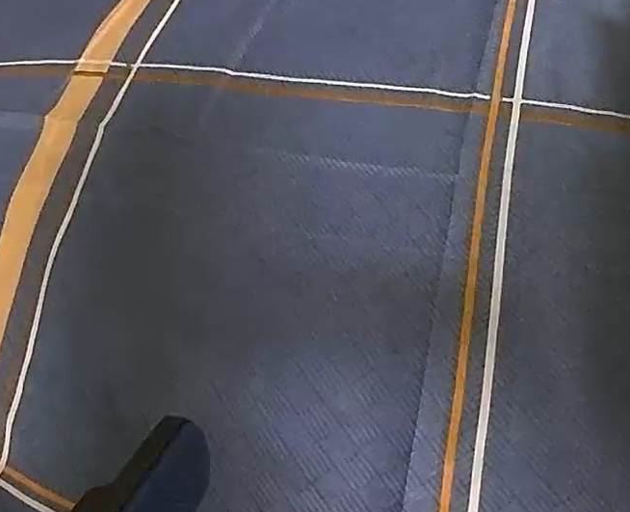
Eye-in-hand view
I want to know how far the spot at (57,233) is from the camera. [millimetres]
275 millimetres
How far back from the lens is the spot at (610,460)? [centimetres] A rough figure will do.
18 centimetres
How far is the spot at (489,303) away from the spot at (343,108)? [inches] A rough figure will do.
4 inches
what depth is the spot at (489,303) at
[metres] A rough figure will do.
0.21 metres
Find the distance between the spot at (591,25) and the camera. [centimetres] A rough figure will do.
25 centimetres
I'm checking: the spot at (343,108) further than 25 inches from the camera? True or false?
false
